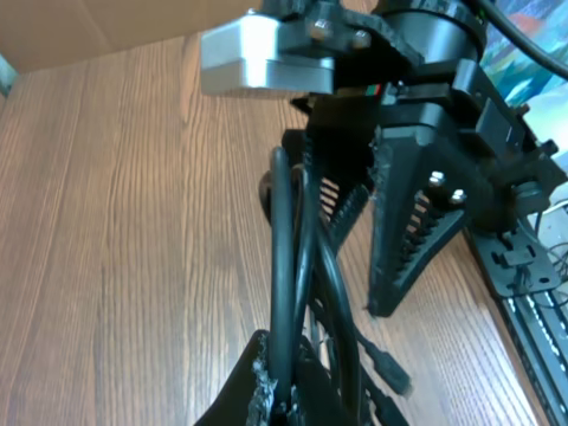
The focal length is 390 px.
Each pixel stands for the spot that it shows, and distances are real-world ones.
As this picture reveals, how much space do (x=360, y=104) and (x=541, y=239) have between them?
56.37 inches

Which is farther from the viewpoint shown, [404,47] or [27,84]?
[27,84]

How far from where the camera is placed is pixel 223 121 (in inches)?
25.75

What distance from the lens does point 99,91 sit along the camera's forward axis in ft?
2.469

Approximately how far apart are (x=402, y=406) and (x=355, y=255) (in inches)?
7.05

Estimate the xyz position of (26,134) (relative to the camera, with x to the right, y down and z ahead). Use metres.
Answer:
(-0.486, -0.149, 0.724)

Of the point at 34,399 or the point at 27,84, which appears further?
the point at 27,84

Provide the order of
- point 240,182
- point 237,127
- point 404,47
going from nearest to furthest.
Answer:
point 404,47, point 240,182, point 237,127

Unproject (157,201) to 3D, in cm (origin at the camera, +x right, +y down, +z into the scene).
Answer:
(-19.2, -1.7, 58.8)

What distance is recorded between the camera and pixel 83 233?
1.906 ft

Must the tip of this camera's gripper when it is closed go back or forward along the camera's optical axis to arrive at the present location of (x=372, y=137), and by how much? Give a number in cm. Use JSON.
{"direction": "forward", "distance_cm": 8.1}

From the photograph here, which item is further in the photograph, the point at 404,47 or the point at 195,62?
the point at 195,62

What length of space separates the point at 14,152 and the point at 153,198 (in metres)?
0.324

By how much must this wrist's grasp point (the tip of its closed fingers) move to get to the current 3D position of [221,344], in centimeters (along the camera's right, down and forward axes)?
(-7.4, 12.4, 36.6)

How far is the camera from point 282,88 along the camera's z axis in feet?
0.453

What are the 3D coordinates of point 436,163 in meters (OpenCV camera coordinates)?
(0.062, -0.020, 0.155)

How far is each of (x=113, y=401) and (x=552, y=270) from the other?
20.54 inches

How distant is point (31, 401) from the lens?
0.463 meters

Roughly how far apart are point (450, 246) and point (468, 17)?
1.153 ft

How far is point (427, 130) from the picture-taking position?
14.7 centimetres

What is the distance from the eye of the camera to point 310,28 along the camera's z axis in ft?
0.420

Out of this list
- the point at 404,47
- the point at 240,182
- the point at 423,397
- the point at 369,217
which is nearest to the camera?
the point at 404,47

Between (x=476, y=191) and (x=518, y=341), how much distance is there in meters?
0.316

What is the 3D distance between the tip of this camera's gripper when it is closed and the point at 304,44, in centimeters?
9.7

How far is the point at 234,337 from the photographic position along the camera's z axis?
0.463 metres

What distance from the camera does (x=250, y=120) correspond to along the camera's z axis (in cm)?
64.5

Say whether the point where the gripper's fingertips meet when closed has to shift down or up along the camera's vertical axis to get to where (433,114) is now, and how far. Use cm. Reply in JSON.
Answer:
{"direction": "up", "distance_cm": 7.2}
